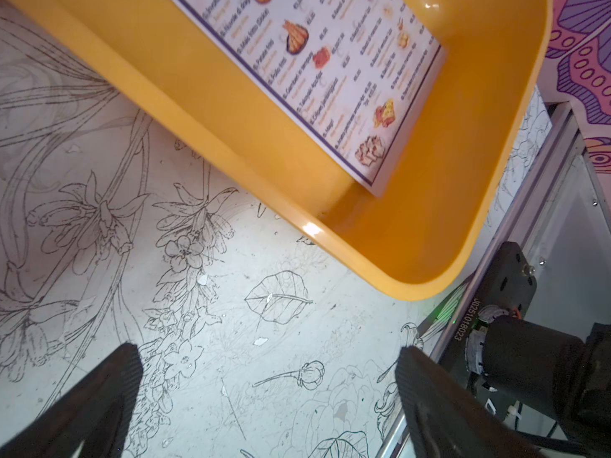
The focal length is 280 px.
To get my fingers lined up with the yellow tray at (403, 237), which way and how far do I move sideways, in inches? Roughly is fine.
Approximately 3 in right.

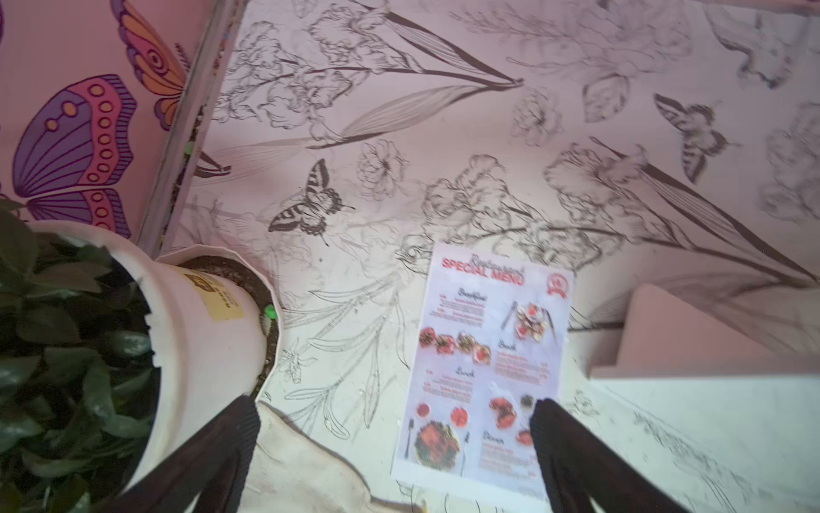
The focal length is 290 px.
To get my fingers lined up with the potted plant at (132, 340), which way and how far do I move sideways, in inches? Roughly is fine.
Approximately 5 in left.

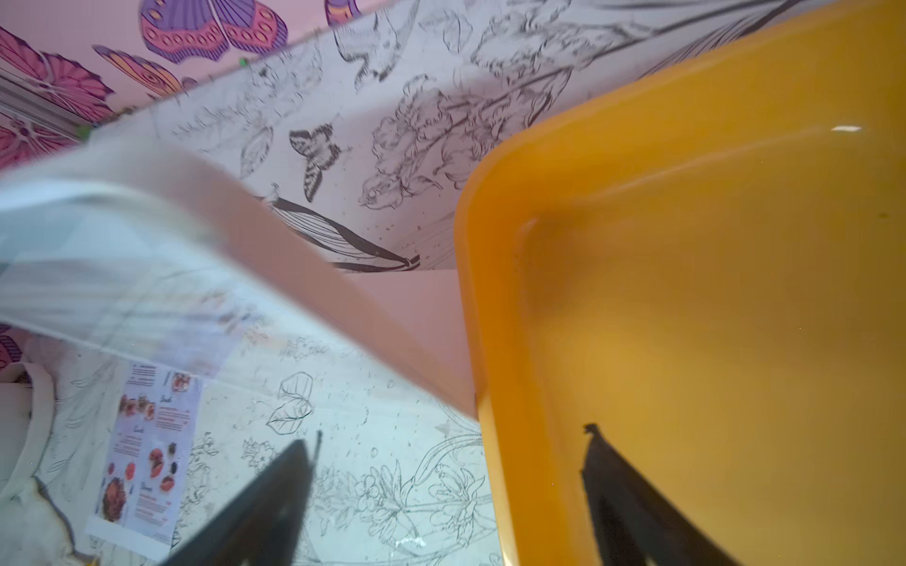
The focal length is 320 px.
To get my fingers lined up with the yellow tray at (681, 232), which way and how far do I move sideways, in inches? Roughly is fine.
Approximately 6 in right.

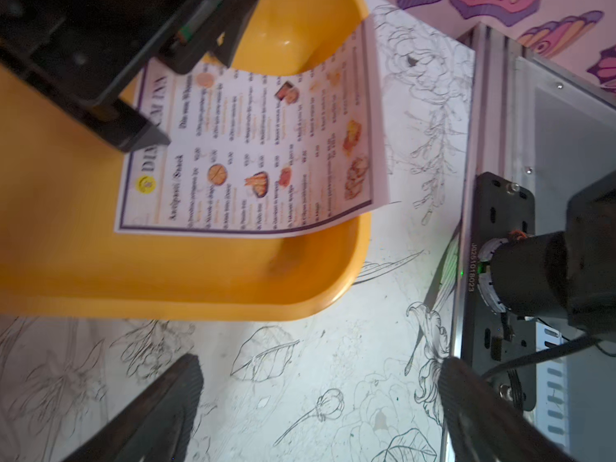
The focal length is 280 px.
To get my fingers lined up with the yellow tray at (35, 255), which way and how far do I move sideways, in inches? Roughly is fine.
Approximately 7 in left.

